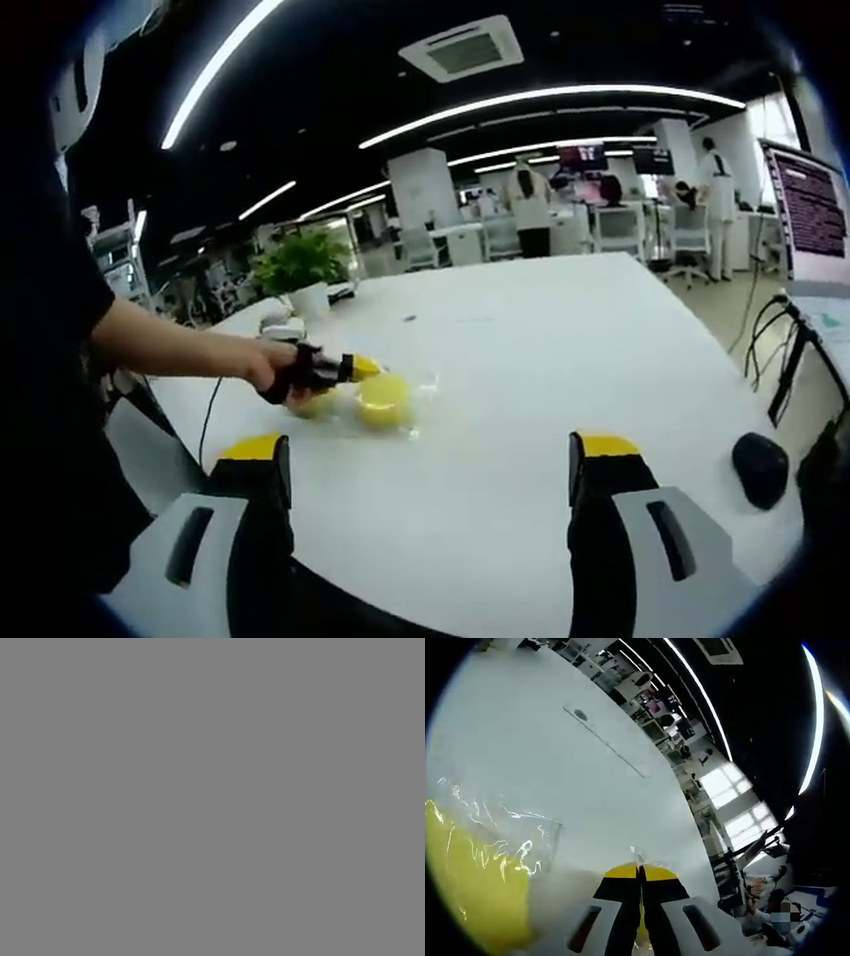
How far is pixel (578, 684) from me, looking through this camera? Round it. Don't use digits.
Fifteen inches.
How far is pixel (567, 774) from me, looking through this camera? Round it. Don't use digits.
Six inches.
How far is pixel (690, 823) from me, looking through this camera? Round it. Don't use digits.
Twenty-three inches.
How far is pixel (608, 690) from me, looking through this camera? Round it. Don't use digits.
Eighty-six inches.
